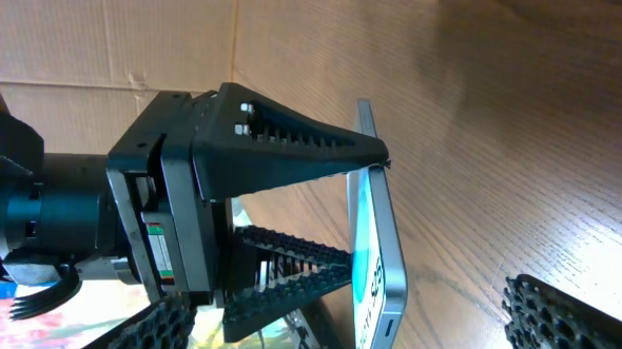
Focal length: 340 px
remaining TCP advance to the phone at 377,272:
1.6 cm.
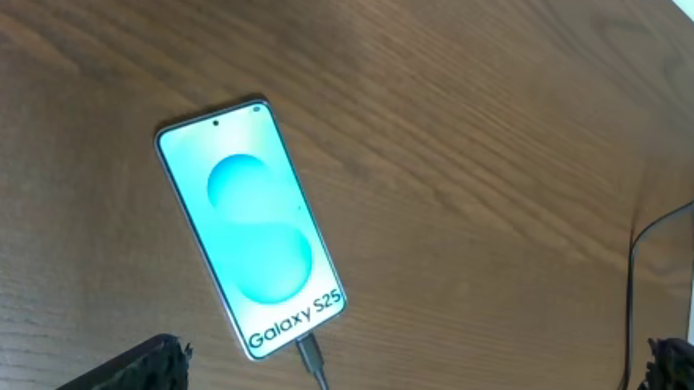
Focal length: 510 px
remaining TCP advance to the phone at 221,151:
20.2 cm.
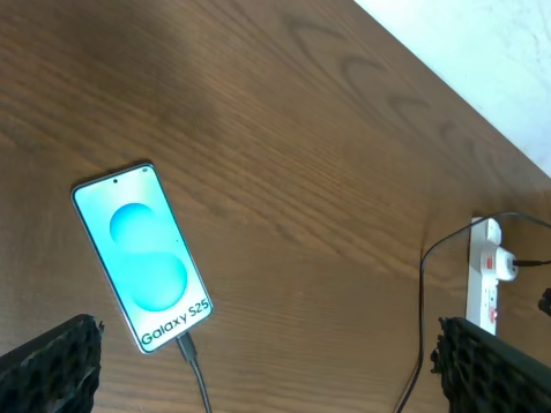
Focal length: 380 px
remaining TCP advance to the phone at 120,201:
19.9 cm.
